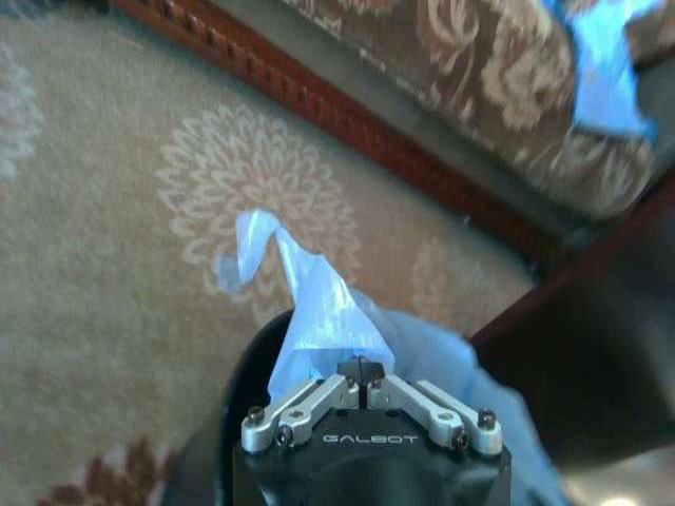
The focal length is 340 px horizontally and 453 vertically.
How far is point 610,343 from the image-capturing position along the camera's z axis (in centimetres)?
55.8

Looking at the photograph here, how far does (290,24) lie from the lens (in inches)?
26.40

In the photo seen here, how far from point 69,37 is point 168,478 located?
0.630m

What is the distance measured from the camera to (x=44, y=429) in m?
0.393

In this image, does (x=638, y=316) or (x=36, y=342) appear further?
(x=638, y=316)

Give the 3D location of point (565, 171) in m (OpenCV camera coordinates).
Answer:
(0.551, -0.156, 0.840)

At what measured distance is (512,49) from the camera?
0.671m

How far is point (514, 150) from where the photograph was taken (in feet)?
2.573

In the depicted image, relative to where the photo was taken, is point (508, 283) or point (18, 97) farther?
point (508, 283)

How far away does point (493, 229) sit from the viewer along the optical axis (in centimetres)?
105.2

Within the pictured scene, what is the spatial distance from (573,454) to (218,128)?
32.55 inches

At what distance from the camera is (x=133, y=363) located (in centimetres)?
47.0

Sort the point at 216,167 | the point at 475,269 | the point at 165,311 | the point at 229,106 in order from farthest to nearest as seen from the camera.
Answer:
the point at 475,269 → the point at 229,106 → the point at 216,167 → the point at 165,311

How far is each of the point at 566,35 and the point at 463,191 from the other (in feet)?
1.141

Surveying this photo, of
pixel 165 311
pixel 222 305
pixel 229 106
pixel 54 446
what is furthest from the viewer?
pixel 229 106

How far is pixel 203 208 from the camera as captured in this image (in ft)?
2.090

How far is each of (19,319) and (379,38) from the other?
0.621 metres

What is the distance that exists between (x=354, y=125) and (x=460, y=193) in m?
0.353

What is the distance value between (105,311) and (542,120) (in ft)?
2.867

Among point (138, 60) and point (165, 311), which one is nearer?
point (165, 311)

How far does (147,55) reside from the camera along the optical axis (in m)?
0.722

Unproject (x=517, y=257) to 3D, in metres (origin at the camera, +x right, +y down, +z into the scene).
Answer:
(0.652, 0.005, 1.273)

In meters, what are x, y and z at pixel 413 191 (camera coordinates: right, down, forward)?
(0.224, -0.152, 1.073)
